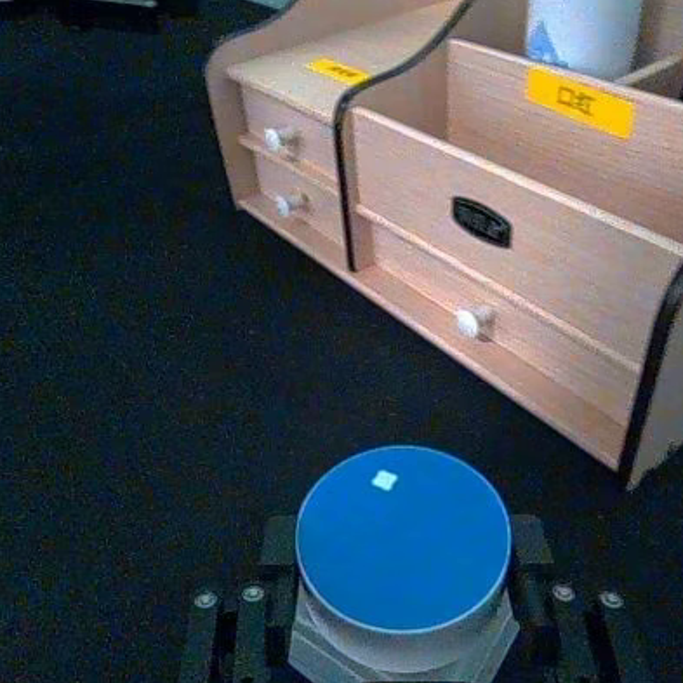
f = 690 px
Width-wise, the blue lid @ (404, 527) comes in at forty-five millimetres.
